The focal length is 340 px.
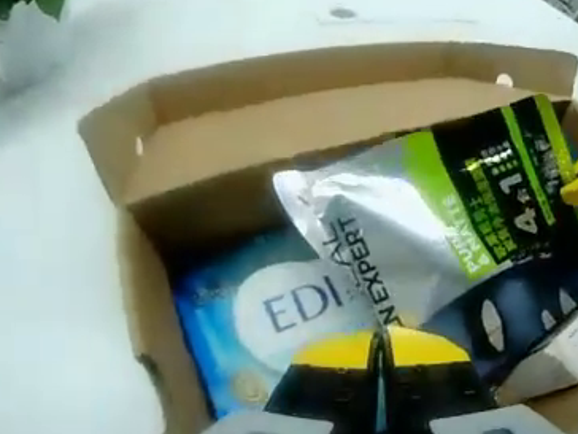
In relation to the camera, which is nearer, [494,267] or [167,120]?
[494,267]

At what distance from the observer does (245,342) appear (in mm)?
153

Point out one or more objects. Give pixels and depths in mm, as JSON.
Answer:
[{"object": "soft pouch", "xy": [418, 223], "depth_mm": 136}, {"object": "open box", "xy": [124, 199], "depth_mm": 132}, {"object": "blue pack", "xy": [267, 318], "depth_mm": 158}]

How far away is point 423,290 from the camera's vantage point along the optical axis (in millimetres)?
129

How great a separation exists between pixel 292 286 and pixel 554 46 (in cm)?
61.8

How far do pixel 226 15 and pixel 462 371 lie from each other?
49.6 cm

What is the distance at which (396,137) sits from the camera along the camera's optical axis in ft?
0.484

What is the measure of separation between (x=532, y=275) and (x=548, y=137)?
0.254 ft

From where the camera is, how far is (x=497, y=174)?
141 mm

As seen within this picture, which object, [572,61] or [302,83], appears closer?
[572,61]

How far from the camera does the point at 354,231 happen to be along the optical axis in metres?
0.135

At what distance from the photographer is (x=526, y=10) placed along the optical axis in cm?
50.4

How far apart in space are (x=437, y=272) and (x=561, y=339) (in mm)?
71

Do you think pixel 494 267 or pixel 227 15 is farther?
pixel 227 15

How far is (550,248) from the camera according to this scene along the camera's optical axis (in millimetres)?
135

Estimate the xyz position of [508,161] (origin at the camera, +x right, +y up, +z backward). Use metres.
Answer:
(0.110, 0.027, -0.141)

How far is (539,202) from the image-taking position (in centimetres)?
13.8

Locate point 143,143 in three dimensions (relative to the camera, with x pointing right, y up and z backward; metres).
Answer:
(-0.097, 0.043, -0.201)
